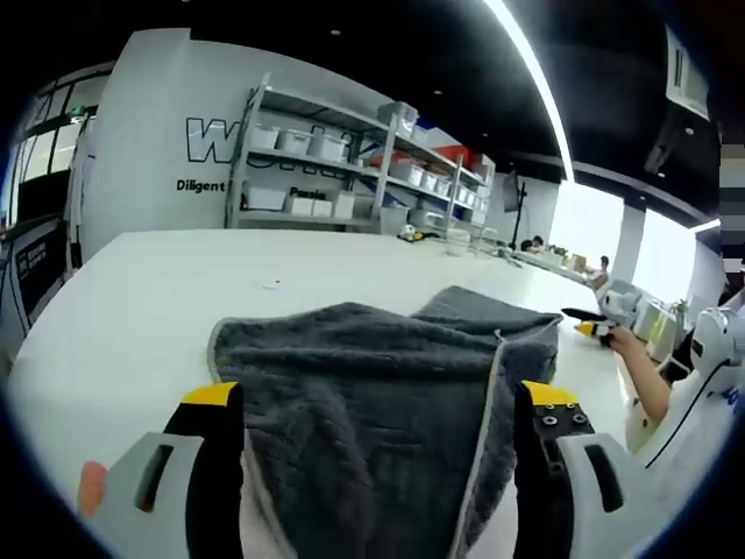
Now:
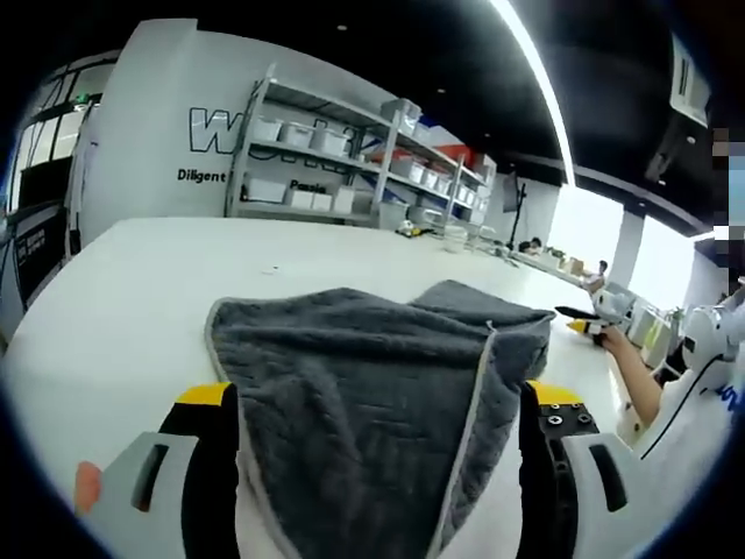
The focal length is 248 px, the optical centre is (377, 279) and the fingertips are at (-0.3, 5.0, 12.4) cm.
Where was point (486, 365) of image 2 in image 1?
[496, 378]
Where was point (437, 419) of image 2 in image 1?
[448, 438]
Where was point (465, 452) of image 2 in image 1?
[477, 470]
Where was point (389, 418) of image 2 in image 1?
[400, 440]
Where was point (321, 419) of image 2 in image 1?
[332, 446]
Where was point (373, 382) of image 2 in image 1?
[382, 402]
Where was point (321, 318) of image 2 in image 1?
[327, 336]
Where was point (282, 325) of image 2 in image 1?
[286, 345]
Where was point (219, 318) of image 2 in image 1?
[221, 340]
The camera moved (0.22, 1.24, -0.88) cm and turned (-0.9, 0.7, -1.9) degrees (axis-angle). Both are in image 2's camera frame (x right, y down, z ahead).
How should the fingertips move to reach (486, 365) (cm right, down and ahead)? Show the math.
In image 1: (496, 378)
Lens distortion: too large to triangulate
Depth by eye ~ 23.7 cm
Right of the camera ~ 11.7 cm
Down from the camera ~ 9.3 cm
Offset = (right, down, depth) - fingertips = (11.7, 9.3, 23.7) - (-0.3, 5.0, 12.4) = (12.0, 4.3, 11.3) cm
Would closing now pinch that exact spot? no
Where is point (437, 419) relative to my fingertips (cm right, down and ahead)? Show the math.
In image 1: (448, 438)
Lens distortion: too large to triangulate
Depth by eye ~ 17.3 cm
Right of the camera ~ 4.8 cm
Down from the camera ~ 11.4 cm
Offset = (right, down, depth) - fingertips = (4.8, 11.4, 17.3) - (-0.3, 5.0, 12.4) = (5.1, 6.4, 4.9) cm
Would closing now pinch that exact spot? no
